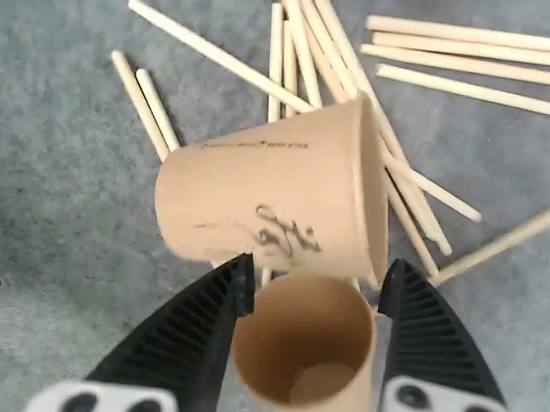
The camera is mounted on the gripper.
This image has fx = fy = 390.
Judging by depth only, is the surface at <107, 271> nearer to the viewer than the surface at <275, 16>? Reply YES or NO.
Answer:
NO.
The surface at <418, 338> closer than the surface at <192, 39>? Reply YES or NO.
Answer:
YES.
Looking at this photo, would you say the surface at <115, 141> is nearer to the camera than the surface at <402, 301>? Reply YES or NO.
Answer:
NO.
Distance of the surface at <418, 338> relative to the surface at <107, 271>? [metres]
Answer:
0.190
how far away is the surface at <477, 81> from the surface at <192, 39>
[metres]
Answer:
0.141
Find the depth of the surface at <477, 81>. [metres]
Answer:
0.197
